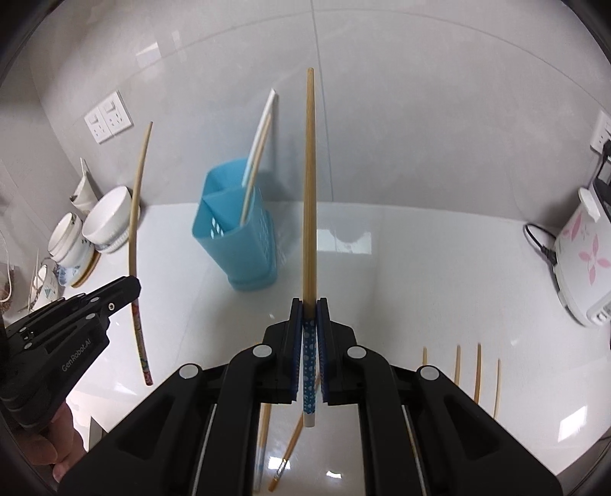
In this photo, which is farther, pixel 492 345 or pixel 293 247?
pixel 293 247

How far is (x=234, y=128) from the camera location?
1.109 ft

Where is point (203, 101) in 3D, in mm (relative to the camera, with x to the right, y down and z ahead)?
(-173, -238, 297)

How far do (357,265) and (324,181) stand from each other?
0.521ft

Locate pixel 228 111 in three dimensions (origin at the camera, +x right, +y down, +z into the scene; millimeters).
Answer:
(-132, -218, 313)

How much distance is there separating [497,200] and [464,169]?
0.370 feet

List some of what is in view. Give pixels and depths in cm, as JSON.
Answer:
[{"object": "blue-dotted chopstick", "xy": [309, 182], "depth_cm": 12.8}]

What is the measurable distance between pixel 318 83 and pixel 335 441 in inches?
18.22

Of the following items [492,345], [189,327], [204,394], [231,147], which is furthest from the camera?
[231,147]

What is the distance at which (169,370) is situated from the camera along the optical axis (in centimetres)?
28.5

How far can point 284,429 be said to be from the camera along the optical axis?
0.230 meters

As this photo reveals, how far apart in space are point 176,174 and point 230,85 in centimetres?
25.4

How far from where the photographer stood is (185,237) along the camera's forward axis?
449 mm

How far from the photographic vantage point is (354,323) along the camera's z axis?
30.7 centimetres

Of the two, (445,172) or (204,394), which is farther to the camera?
(445,172)

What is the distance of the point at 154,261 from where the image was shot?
16.65 inches

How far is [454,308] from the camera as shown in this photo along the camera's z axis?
0.294 m

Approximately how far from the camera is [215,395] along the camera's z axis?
65mm
